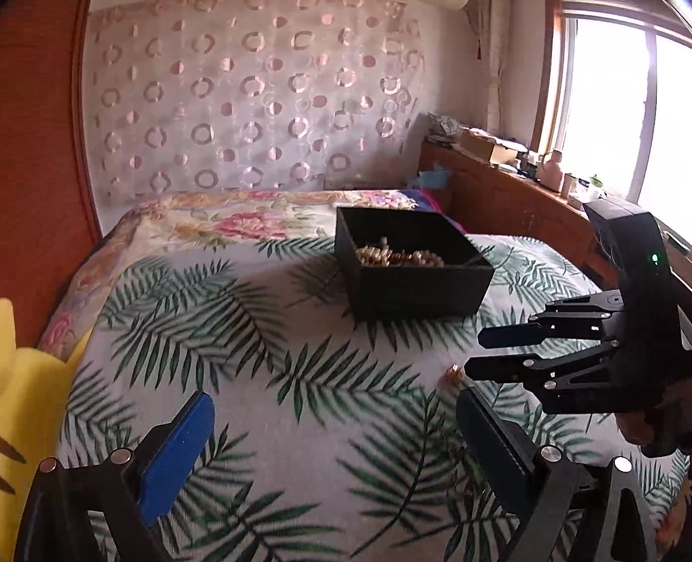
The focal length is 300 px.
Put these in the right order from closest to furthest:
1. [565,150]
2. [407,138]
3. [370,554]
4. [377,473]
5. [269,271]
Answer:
[370,554], [377,473], [269,271], [565,150], [407,138]

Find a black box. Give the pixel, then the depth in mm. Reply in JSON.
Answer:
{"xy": [415, 281], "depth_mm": 243}

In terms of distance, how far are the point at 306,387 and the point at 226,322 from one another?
3.81 inches

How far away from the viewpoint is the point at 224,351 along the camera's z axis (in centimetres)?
21.6

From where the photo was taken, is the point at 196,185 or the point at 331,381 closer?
the point at 331,381

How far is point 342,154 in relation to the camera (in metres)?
2.057

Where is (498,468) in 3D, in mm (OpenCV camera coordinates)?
(47, 55, 69)

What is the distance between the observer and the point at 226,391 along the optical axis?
187 millimetres

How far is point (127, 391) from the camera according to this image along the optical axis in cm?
16.8

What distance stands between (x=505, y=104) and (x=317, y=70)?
1366mm

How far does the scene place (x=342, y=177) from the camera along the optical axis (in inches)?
84.79

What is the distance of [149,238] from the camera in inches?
34.43

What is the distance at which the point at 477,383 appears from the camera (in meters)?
0.213

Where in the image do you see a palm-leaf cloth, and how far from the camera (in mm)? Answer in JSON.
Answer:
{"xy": [258, 366], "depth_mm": 209}

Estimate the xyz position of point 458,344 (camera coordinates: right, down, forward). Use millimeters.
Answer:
(100, 55, 248)

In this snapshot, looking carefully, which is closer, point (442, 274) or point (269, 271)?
point (442, 274)

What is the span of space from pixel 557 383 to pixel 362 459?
0.123 m

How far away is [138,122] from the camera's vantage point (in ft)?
4.654

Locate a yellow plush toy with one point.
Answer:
(0, 415)

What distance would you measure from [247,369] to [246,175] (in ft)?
6.543
